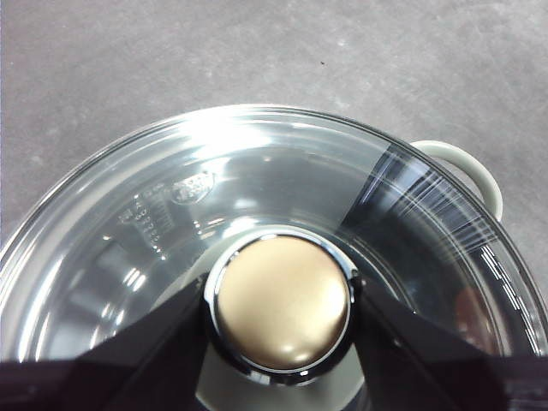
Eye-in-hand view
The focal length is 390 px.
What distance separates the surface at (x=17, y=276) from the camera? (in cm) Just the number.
16.9
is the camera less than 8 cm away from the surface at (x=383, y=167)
no
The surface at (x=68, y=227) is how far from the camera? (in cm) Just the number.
17.8
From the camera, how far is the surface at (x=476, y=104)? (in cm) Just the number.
42.6
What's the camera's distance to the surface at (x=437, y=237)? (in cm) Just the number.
19.8
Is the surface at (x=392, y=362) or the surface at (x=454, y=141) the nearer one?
surface at (x=392, y=362)
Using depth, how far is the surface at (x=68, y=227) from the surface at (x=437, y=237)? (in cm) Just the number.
17.8
